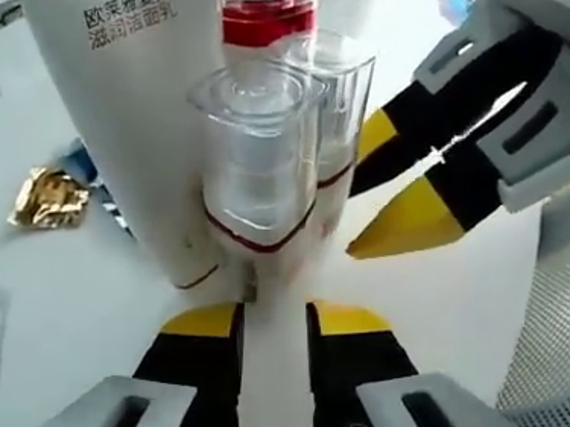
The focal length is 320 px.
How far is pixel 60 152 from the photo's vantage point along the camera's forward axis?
22.2 centimetres

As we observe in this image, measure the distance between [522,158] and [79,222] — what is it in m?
0.24

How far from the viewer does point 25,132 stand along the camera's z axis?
237mm

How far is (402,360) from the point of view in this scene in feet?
0.25

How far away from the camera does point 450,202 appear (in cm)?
10.2

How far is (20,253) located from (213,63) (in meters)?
0.19

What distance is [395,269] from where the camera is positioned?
17.7 cm

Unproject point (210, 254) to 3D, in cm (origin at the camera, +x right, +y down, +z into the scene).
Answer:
(-2.9, 1.6, 12.2)

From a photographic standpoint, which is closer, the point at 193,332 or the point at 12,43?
the point at 193,332

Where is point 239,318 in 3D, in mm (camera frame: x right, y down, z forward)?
(-15, 35, 103)

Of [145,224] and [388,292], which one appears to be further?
[388,292]

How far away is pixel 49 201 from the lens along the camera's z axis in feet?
0.61

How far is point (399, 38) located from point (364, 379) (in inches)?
18.57

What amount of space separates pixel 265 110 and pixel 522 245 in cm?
22.1

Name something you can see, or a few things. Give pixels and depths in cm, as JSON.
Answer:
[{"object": "white Revitalift tube", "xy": [119, 20], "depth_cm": 5.1}, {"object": "crumpled gold wrapper", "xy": [49, 198], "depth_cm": 18.8}]

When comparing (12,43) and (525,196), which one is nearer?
(525,196)

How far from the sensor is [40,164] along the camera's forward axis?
0.696 ft

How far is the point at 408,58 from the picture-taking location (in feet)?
1.18
